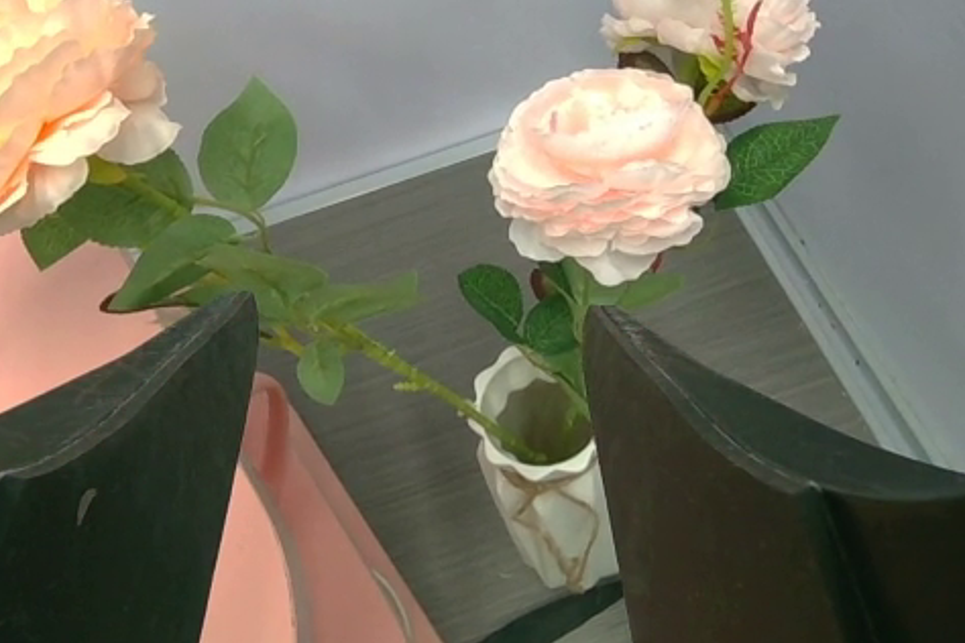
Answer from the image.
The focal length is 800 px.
what depth is the big pink bloom seen at (611, 157) at
I'd estimate 0.255 m.
what depth is the vase seen at (552, 503) at
I'd estimate 0.388 m.
What lateral offset separates the vase seen at (552, 503) from the gripper's fingertips?
0.062 m to the right, more or less.
